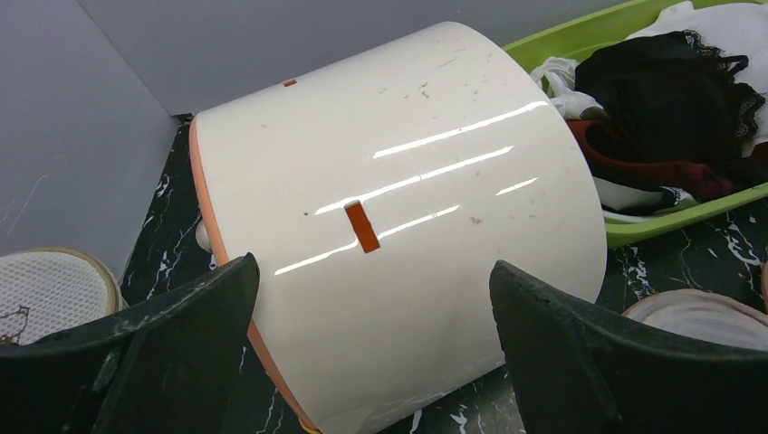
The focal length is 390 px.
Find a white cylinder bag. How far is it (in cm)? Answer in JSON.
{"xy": [390, 171], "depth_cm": 17.3}
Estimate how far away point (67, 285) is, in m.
0.33
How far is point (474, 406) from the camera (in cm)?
33.4
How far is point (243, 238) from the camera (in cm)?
16.4
